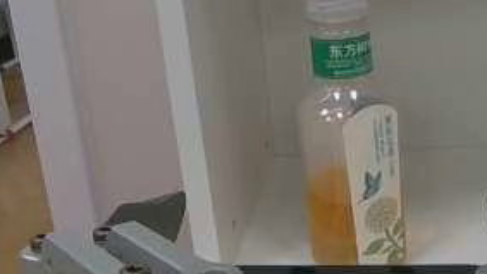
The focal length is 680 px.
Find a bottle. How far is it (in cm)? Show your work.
Position in the image: (345, 126)
Opposite edges: (300, 129), (396, 121)
Apparent size = √((396 - 300)² + (129 - 121)²) = 96 px
True size ≈ 6.5 cm
Distance from the camera = focal length × true size / apparent size = 680 × 6.5 / 96 = 46.0 cm
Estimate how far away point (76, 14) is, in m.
0.70
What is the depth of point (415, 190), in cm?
59.9
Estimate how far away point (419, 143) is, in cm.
68.3
